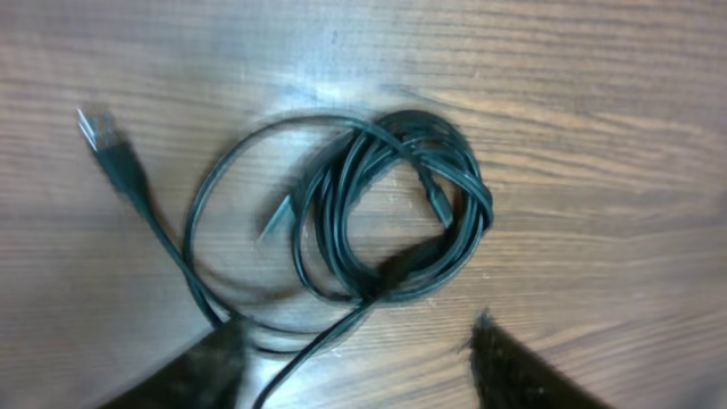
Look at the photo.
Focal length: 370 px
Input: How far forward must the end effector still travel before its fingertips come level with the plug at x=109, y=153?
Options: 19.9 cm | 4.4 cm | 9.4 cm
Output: 9.4 cm
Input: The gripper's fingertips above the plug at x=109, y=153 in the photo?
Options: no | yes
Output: no
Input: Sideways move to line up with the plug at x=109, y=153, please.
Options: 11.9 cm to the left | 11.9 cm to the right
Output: 11.9 cm to the left
